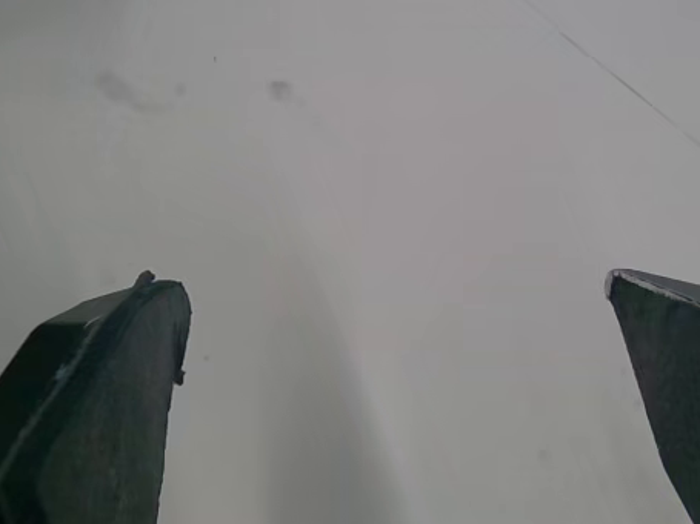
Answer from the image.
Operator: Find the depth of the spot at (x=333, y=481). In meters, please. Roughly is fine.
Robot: roughly 0.14 m
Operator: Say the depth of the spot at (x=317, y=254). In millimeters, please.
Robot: roughly 167 mm
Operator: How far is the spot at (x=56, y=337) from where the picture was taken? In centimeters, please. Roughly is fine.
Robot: roughly 7 cm
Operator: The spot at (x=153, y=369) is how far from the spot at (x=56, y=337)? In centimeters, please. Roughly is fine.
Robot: roughly 2 cm
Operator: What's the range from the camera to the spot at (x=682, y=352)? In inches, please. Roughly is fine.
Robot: roughly 3 in
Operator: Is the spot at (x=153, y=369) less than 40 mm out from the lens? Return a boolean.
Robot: false
